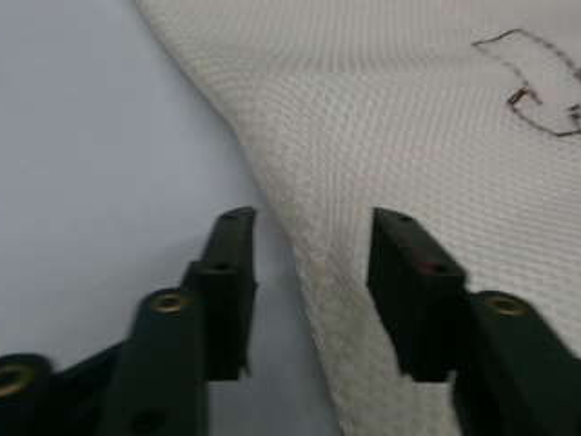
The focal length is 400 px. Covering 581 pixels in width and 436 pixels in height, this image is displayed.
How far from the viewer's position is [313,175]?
5.26 inches

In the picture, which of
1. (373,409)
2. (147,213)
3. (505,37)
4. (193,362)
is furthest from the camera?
(505,37)

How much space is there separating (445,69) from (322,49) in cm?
6.0

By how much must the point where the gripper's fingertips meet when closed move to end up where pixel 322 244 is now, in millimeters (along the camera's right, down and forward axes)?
(4, 0, 3)

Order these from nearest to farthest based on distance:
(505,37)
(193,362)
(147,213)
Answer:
(193,362), (147,213), (505,37)

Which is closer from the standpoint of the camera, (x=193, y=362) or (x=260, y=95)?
(x=193, y=362)

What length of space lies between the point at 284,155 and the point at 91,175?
7.3 centimetres

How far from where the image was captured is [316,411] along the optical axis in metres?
0.125

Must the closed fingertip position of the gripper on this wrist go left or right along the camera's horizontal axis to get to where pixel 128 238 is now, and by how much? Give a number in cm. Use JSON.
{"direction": "left", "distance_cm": 6.2}

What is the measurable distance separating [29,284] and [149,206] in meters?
0.046

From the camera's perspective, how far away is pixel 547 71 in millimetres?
211

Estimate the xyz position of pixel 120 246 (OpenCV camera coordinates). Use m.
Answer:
(-0.059, 0.010, 0.133)

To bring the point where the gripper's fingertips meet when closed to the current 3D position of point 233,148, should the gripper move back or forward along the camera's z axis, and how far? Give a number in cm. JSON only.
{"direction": "forward", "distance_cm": 4.9}

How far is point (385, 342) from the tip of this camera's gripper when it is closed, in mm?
33

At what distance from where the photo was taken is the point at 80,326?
0.392ft

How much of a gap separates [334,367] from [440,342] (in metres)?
0.032

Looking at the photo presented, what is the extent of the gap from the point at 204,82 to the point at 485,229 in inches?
4.71

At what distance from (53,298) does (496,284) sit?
0.454 ft

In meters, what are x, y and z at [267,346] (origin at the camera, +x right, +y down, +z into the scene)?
(-0.008, 0.042, 0.129)

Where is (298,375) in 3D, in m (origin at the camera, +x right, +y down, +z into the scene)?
(0.003, 0.052, 0.130)

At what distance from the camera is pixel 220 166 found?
157 millimetres

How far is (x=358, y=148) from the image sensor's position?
0.150m

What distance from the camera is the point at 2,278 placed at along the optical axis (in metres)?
0.121

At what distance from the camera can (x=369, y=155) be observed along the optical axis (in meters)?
0.150

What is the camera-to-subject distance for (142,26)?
0.187 m

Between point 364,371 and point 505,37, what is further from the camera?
point 505,37
